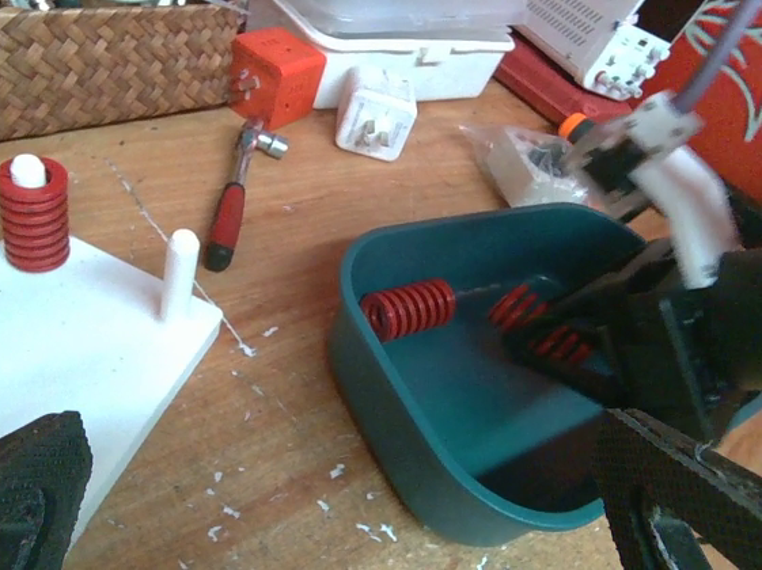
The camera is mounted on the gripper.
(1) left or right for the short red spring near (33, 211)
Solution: left
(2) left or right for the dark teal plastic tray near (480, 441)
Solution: right
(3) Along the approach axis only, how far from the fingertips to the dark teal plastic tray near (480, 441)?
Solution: Looks like 14.1 centimeters.
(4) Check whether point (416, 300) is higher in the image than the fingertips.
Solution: Yes.
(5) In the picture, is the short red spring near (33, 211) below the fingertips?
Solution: No.
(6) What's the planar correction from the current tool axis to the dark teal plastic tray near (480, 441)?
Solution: Move the gripper 7.5 centimeters right and 14.4 centimeters down.
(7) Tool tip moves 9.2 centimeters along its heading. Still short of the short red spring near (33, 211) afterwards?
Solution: yes
